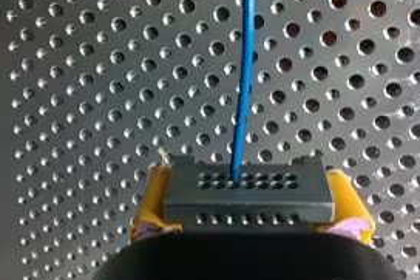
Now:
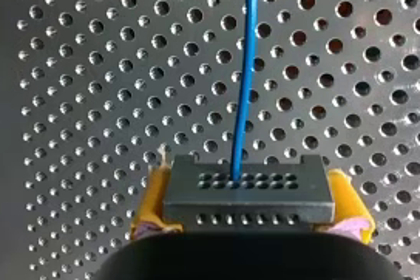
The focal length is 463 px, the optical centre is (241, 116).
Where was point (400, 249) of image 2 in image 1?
[393, 242]
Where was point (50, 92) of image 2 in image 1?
[40, 83]
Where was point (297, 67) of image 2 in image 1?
[290, 59]
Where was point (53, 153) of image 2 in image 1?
[44, 146]
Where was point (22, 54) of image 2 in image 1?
[12, 46]
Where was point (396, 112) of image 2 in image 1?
[389, 105]
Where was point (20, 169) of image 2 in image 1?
[11, 162]
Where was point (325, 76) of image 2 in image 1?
[318, 69]
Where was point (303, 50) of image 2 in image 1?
[296, 42]
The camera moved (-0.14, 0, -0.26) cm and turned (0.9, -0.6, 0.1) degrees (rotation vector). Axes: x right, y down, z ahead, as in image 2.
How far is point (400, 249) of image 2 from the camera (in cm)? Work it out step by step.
Match in image 1: (393, 242)
Lens distortion: small
Without the rotation = (393, 242) rotated by (-0.9, 0.6, -0.1) degrees = (399, 250)
Parallax in x = 399 − 400 = -1 px, too small to triangulate
Depth by eye ≈ 29.3 cm
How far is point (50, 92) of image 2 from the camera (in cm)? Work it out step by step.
Match in image 1: (40, 83)
Lens distortion: small
Without the rotation = (40, 83) rotated by (-0.9, 0.6, -0.1) degrees = (46, 91)
Parallax in x = 46 − 50 = -4 px, too small to triangulate
Depth by eye ≈ 30.9 cm
